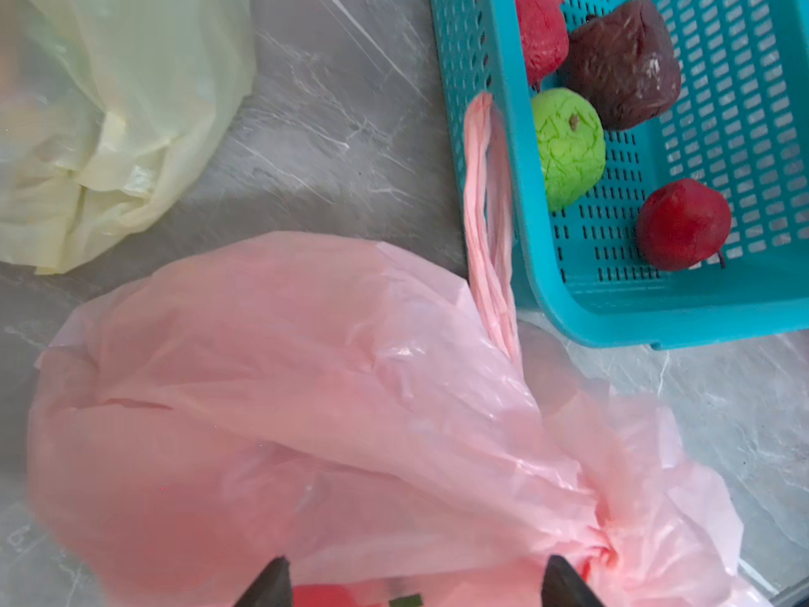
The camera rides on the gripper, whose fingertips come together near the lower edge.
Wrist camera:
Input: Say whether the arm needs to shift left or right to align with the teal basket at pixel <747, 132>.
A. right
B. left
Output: A
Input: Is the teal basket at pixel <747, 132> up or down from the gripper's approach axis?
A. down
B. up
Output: B
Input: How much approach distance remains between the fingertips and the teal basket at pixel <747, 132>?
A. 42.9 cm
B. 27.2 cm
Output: B
